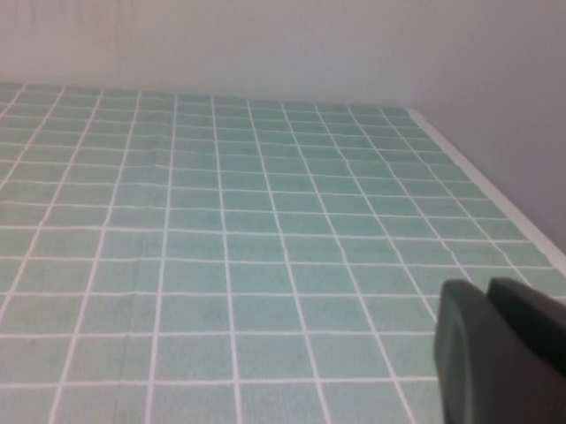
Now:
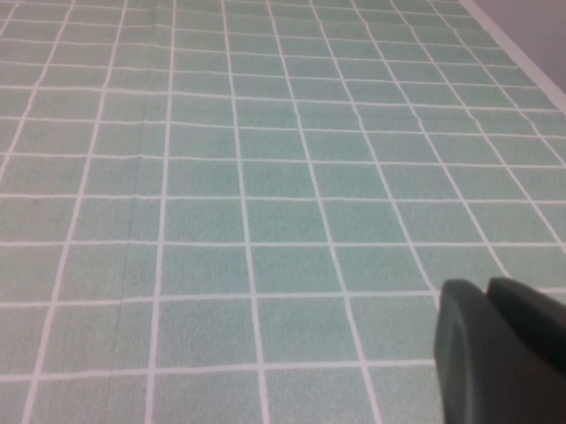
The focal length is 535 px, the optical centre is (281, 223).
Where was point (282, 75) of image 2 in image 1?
[270, 210]
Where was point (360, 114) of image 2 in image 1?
[343, 247]
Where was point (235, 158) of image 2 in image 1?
[226, 292]
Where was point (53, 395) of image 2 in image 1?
out of view
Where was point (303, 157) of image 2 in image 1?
[290, 290]
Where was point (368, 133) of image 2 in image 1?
[351, 266]
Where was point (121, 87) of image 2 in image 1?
[120, 224]
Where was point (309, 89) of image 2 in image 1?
[296, 223]
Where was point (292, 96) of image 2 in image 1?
[279, 230]
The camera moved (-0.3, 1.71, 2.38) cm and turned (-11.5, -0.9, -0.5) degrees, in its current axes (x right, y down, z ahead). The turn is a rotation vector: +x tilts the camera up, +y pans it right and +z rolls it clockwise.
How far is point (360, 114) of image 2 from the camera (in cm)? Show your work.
Same point in image 1: (343, 247)
Lens distortion: small
With the camera's turn undone = (343, 247) rotated by (11.5, 0.9, 0.5) degrees = (353, 139)
Disparity in y = 139 - 114 = 25 px
Pixels from centre = 139 - 223 = -84 px
Depth = (focal length × move down - pixels from centre × move ahead) / disparity = (535 × 1.71 - (-84) × 2.38) / 25 = (914.85 - (-199.92)) / 25 = 1114.77 / 25 = 44.6 cm
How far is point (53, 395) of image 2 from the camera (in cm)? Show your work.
Same point in image 1: out of view, so can't triangulate
Estimated depth ≈ 23.5 cm
